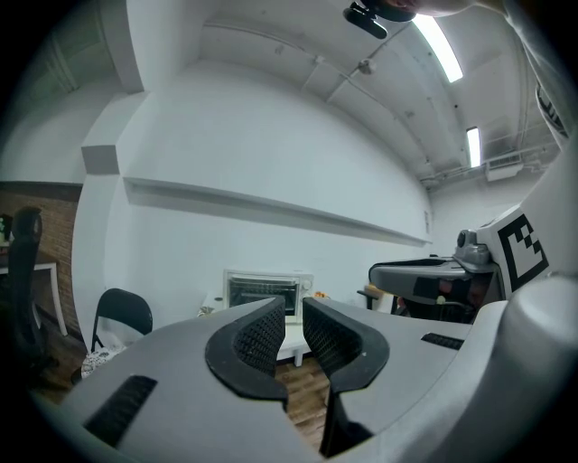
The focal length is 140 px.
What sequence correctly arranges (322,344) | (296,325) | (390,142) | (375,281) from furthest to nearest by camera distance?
(390,142) → (296,325) → (375,281) → (322,344)

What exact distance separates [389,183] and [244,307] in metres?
2.46

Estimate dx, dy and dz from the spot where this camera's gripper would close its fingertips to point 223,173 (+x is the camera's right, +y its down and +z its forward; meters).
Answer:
(-0.481, -0.449, 0.734)

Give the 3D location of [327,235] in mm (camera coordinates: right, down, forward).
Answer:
(356, 50, 1366)

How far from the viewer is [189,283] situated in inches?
31.81

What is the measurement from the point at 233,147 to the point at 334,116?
1421 millimetres

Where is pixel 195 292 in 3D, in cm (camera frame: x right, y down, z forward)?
(-69.8, 44.7, 81.9)

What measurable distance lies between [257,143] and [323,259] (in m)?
1.19

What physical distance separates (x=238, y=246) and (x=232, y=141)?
2.638ft

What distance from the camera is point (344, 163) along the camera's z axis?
1.37 m

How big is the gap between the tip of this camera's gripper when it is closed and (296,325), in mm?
641

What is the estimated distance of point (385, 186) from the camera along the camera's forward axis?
1.72 metres

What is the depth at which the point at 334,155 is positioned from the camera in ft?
4.33

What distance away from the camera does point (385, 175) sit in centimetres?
177.5

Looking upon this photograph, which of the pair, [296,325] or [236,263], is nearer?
[296,325]

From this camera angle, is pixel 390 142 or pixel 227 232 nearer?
pixel 227 232

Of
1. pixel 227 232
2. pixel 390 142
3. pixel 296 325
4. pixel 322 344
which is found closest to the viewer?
pixel 322 344

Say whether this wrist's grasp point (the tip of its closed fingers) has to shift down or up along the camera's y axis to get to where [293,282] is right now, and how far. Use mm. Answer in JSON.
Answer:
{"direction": "down", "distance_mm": 193}

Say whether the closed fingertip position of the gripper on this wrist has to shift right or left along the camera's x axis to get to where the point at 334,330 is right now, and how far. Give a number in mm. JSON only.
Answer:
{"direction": "right", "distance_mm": 18}

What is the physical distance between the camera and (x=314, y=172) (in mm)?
1173

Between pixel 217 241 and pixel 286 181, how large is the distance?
27.64 inches

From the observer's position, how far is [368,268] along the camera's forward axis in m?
1.62

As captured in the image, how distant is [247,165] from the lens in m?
0.92

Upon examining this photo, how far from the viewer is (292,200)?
1046 millimetres

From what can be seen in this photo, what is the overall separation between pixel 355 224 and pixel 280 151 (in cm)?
116.2

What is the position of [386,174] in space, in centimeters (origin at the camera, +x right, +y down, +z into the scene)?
(148.0, -87.3, 181.0)

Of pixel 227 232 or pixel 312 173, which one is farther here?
pixel 312 173
